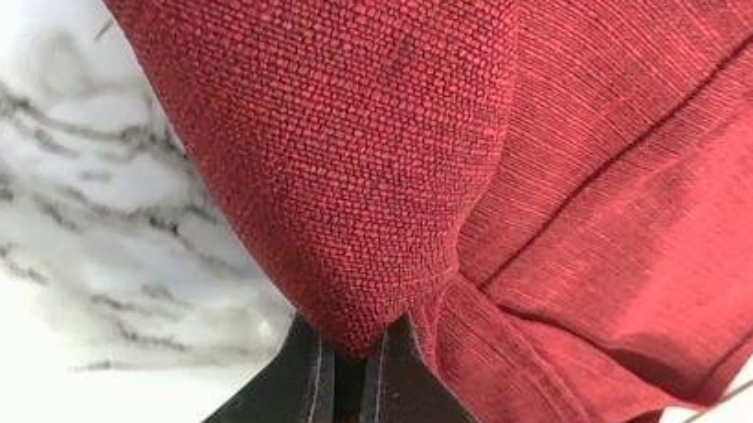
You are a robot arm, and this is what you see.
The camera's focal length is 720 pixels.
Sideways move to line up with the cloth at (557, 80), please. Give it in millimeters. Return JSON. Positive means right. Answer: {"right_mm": 38}
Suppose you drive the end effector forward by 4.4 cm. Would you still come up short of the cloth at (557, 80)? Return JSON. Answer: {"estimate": false}
